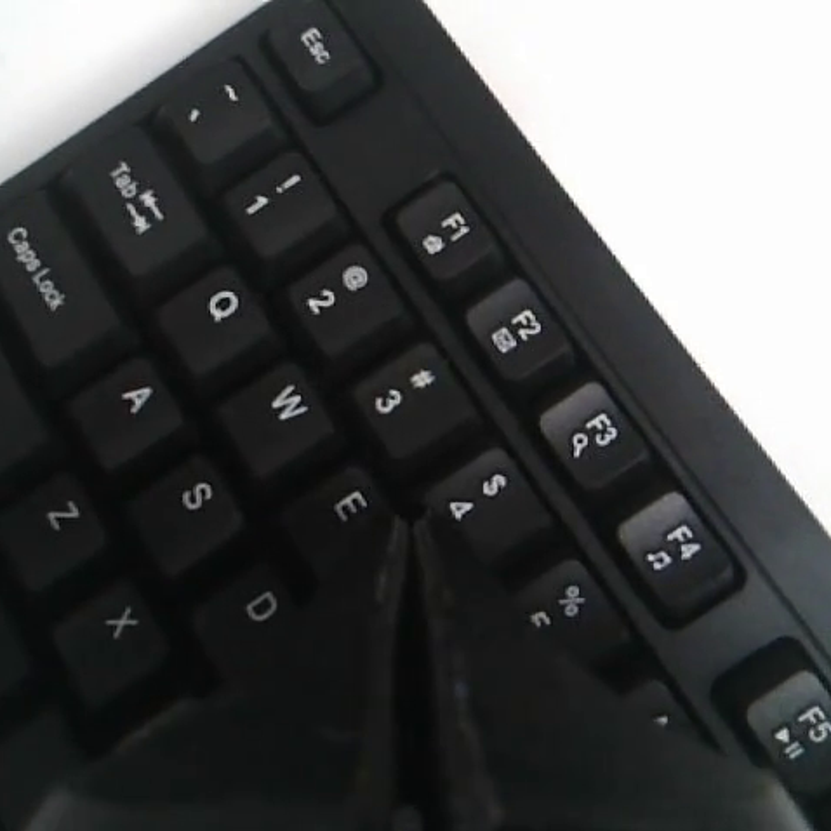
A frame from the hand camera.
how far do I still have to push forward to be even with the keyboard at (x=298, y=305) Answer: 2.8cm
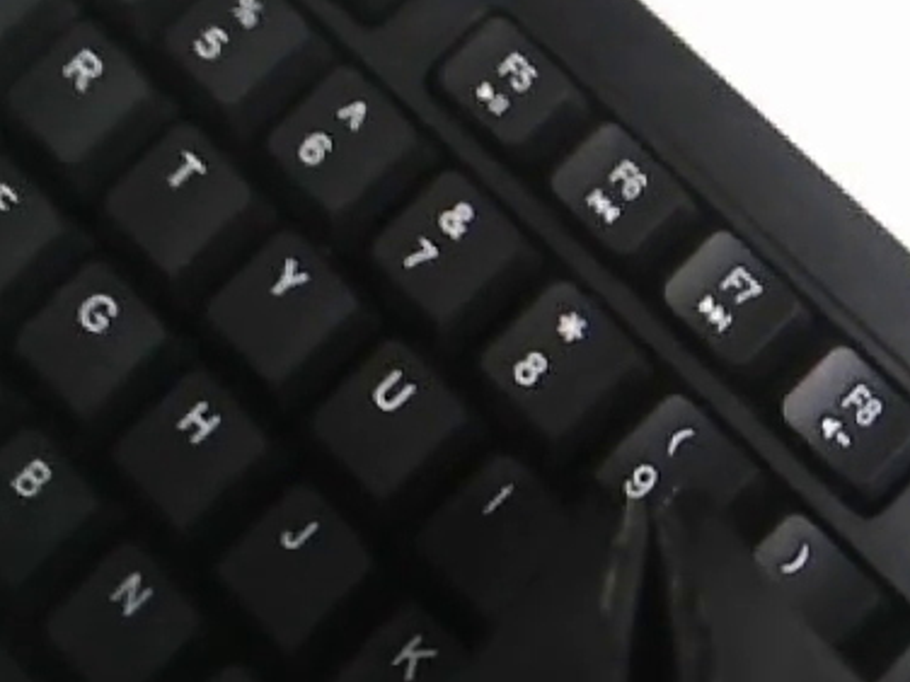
how far do I still have to push forward to be even with the keyboard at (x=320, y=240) Answer: 4.0cm
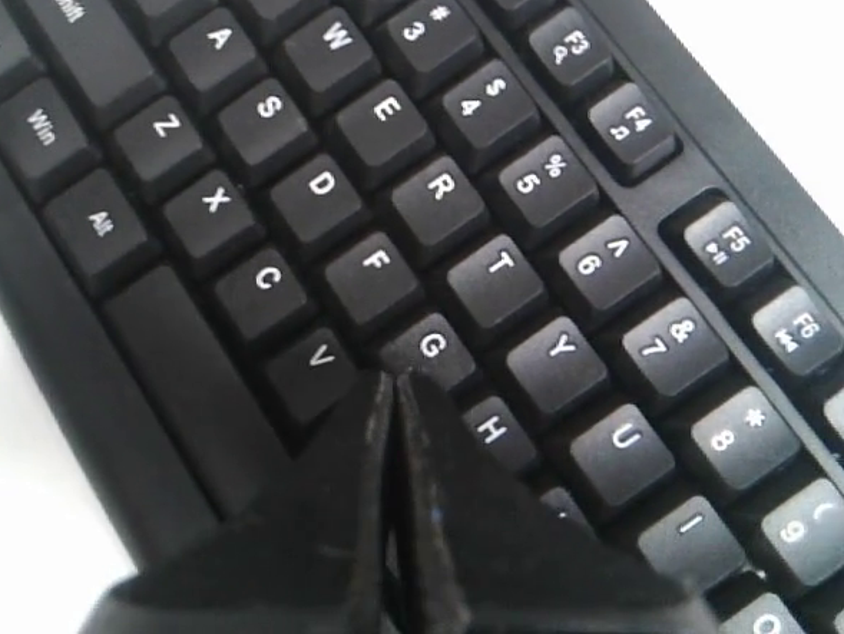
how far do I still have to push forward to be even with the keyboard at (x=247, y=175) Answer: 3.7cm
